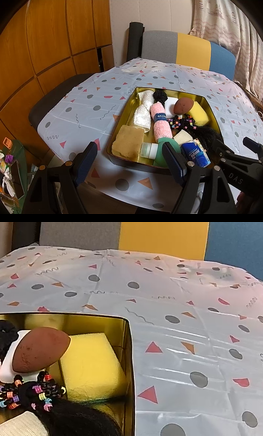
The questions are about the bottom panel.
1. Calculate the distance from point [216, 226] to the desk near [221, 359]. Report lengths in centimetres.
About 79.3 centimetres.
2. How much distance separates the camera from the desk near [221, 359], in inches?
Looks like 15.2 inches.
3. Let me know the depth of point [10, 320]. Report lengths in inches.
I'd say 12.6 inches.
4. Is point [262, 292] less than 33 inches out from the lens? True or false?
True.
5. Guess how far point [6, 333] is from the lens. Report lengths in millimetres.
280 millimetres.
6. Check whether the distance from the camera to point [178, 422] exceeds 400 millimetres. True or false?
False.
